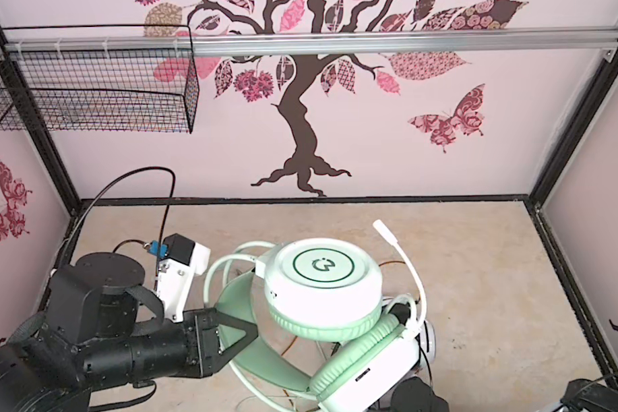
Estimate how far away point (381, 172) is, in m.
1.24
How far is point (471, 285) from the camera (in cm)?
107.2
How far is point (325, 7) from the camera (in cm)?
91.0
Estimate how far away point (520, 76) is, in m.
1.04
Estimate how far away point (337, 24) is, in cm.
93.9
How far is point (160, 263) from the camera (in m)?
0.50
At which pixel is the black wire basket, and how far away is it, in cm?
(160, 94), 82.5 cm
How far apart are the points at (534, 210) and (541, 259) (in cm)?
19.6
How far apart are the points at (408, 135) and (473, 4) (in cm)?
31.0
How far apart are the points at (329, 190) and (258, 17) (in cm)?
46.3
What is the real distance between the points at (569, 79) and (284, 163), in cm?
64.9
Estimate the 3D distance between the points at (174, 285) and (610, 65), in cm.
96.9
